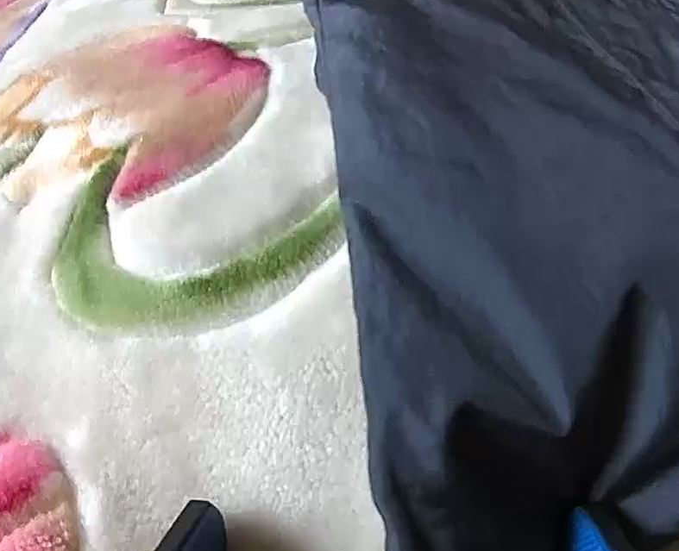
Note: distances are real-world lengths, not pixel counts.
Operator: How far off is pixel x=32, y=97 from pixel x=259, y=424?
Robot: ~216 mm
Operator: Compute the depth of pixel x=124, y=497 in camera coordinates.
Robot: About 108 mm from the camera.
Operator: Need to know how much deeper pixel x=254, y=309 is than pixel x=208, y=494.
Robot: Roughly 32 mm.
